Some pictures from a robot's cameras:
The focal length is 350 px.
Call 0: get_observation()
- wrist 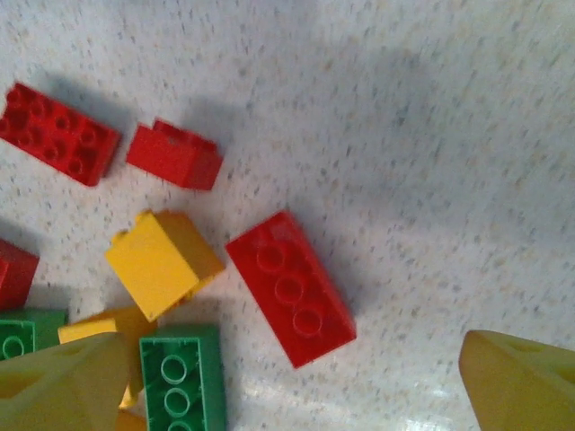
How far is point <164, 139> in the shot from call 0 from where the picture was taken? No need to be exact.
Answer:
15 centimeters
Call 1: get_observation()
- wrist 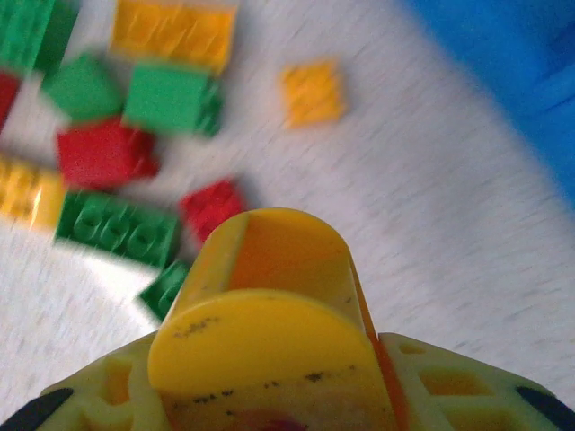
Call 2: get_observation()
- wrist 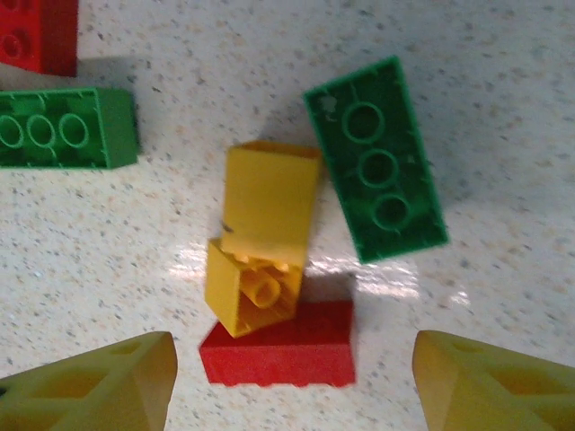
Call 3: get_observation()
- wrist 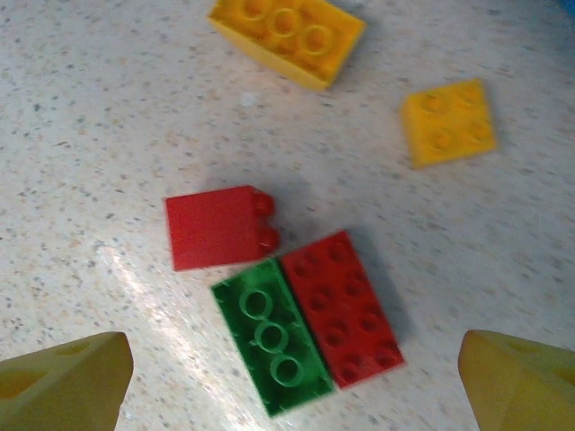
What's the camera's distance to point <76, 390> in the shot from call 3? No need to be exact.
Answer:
7 centimeters
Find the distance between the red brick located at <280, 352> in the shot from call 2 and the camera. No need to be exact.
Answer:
14 centimeters
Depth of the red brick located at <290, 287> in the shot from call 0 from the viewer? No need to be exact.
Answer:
16 centimeters
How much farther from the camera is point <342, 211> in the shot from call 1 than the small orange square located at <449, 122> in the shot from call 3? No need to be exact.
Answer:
7 centimeters
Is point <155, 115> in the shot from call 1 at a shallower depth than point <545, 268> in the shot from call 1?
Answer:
yes
